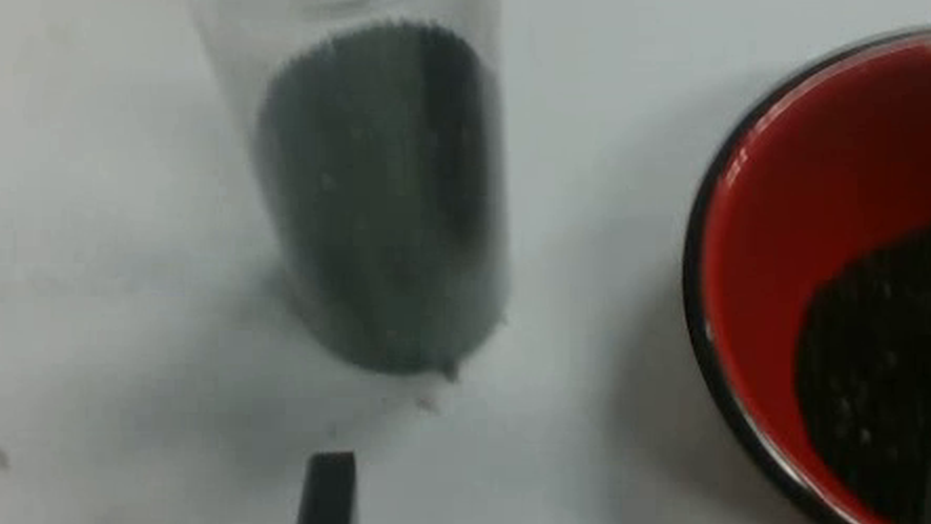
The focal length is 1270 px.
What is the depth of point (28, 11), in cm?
44.2
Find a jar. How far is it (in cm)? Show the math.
Position in the image: (347, 74)
Edges: (212, 71), (498, 59)
Span in pixels = sqrt((498 - 212)**2 + (71 - 59)**2) = 286 px
Physical span ~ 6.1 cm
Distance from the camera = focal length * physical span / span in pixels = 1270 * 6.1 / 286 = 27.1 cm
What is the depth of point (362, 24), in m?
0.236
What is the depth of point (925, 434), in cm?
33.3
